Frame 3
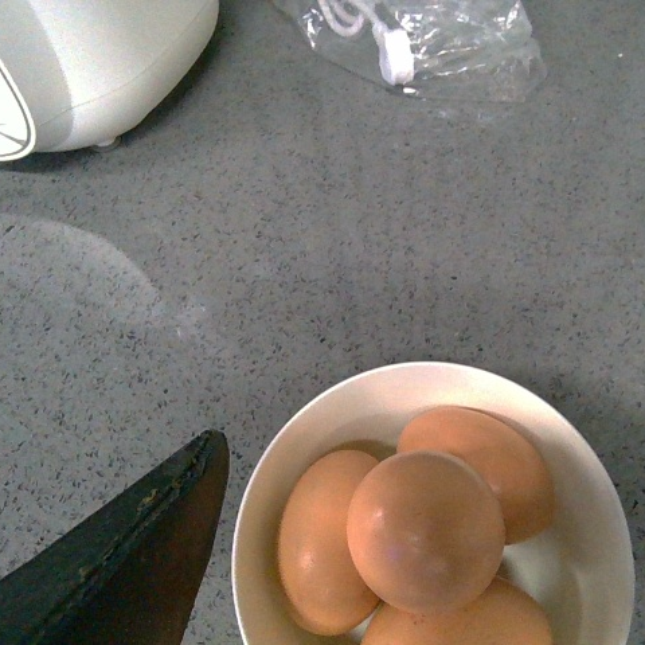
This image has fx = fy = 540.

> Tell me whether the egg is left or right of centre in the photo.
Right.
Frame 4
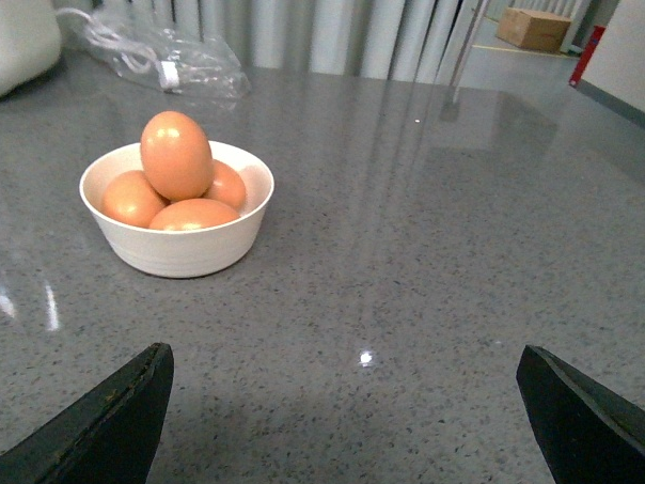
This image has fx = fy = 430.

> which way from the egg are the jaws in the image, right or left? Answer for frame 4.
Right.
